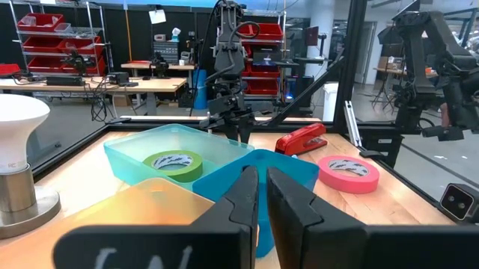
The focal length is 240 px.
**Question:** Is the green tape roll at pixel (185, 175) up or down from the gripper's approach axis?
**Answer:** Down.

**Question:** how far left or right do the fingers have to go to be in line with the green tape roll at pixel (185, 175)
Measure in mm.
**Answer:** 116 millimeters left.

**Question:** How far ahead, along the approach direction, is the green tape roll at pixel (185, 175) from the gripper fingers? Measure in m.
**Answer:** 0.302 meters.

